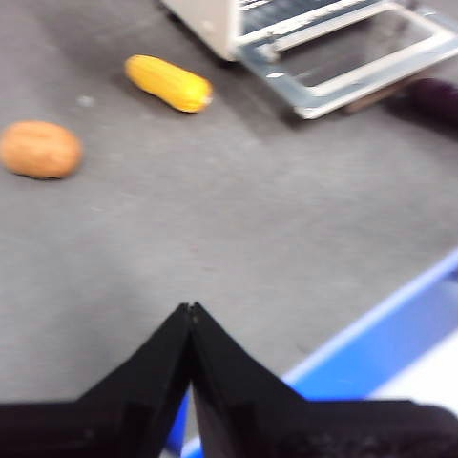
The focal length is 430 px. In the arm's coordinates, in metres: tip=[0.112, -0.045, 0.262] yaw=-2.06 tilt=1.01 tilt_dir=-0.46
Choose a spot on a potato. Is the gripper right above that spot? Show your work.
Potato: at (40, 149)
Going straight down, the gripper lands: below the image
Error right in the image ≈ -0.167 m
Error up in the image ≈ 0.297 m
Image right, in the arm's axes = (cos(yaw), sin(yaw)) = (cos(-2.06), sin(-2.06)) = (-0.470, -0.883)
Image up, in the arm's axes = (-sin(yaw), cos(yaw)) = (0.883, -0.470)
Move = error right × image right + error up × image up = -0.167 × (-0.470, -0.883) + 0.297 × (0.883, -0.470) = (0.341, 0.008) m
Target = tip + move = (0.112, -0.045) + (0.341, 0.008) = (0.453, -0.037) m
Length of the move = √(0.341² + 0.008²) = 0.341 m
Lined up (within 0.02 m)? 0.341 ≥ 0.02, so no
